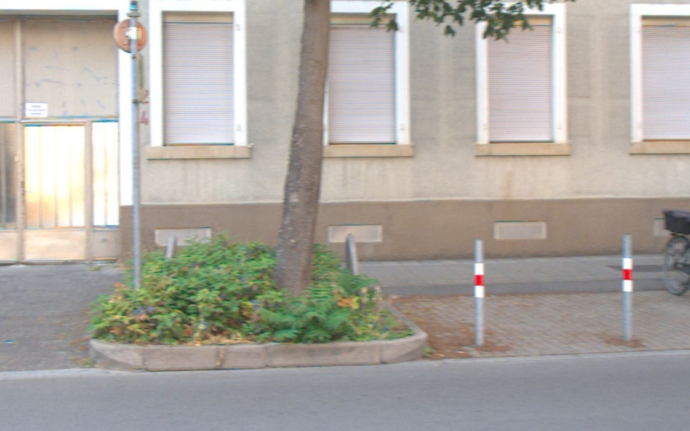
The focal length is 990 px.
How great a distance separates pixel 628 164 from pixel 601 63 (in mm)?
1598

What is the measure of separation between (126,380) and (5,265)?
837 cm

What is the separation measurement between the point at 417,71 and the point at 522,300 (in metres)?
4.50

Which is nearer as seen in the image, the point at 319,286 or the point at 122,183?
the point at 319,286

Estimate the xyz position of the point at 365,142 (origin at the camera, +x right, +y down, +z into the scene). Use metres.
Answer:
(0.31, -1.07, 15.35)

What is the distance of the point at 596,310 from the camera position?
1144 centimetres

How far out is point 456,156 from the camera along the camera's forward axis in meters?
15.4

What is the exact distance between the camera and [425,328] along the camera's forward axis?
30.9 ft

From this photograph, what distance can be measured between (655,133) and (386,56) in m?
4.55

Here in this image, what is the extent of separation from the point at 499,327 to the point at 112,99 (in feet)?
25.6

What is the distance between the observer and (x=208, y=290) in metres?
8.72

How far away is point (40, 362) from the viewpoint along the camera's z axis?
869 cm

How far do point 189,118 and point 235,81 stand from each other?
2.86 ft

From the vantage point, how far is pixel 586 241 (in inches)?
619

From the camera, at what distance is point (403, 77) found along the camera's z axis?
15.3 metres

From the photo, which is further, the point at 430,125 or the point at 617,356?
the point at 430,125

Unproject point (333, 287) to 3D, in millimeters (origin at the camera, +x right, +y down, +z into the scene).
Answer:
(-111, 642, 9401)

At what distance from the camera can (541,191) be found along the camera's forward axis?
51.4 ft

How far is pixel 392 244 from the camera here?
15337 millimetres

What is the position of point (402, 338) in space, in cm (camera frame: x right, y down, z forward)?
(51, 102, 875)
